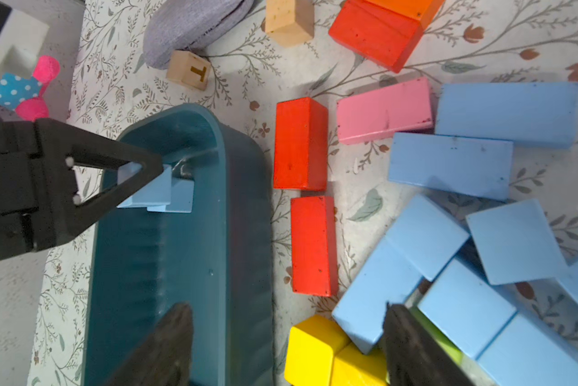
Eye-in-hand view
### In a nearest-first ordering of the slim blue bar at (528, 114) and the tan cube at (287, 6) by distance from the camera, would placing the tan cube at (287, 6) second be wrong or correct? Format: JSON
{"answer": "correct"}

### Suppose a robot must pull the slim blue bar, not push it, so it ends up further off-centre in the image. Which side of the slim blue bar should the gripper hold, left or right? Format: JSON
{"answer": "right"}

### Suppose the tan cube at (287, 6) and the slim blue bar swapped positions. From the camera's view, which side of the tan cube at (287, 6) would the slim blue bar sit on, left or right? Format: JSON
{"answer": "left"}

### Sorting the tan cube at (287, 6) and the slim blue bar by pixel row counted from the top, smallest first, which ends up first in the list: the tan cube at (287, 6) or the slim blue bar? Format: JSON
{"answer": "the tan cube"}

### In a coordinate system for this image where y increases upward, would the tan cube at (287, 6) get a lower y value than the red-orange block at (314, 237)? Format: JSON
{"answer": "no"}

